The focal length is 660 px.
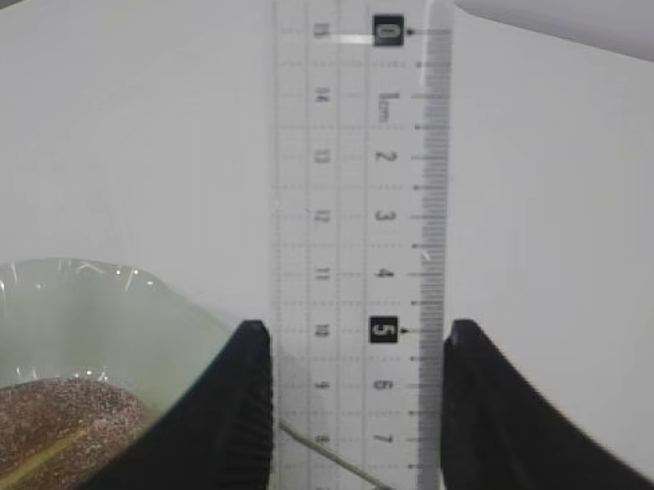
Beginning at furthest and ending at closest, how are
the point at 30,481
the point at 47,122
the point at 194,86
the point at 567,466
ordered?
the point at 194,86, the point at 47,122, the point at 30,481, the point at 567,466

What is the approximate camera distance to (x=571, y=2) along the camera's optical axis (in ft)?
2.417

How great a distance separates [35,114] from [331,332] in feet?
1.829

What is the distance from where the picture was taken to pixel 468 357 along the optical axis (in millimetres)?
101

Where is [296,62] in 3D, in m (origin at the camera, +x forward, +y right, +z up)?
(0.117, -0.006, 0.033)

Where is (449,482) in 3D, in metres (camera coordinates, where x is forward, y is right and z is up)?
(0.112, 0.020, -0.039)

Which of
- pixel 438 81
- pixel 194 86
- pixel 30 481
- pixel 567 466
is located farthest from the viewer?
pixel 194 86

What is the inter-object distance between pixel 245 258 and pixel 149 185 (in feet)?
0.377

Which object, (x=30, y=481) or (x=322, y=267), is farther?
(x=30, y=481)

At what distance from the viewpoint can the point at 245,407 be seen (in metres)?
0.093

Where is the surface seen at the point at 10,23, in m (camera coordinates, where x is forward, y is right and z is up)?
(0.734, -0.348, 0.244)

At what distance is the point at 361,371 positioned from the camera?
0.401 ft

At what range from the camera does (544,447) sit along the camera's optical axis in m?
0.078

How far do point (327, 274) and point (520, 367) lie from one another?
0.312 m

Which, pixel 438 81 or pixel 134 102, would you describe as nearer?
pixel 438 81

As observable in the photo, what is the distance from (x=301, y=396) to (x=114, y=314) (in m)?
0.279

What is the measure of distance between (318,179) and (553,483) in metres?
0.065

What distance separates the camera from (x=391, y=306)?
119 mm

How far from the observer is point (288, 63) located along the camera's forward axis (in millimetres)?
117

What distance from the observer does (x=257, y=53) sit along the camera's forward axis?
27.26 inches

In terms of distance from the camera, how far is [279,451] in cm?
12.7

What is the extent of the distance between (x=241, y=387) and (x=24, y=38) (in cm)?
72.6

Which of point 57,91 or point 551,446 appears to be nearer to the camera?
point 551,446
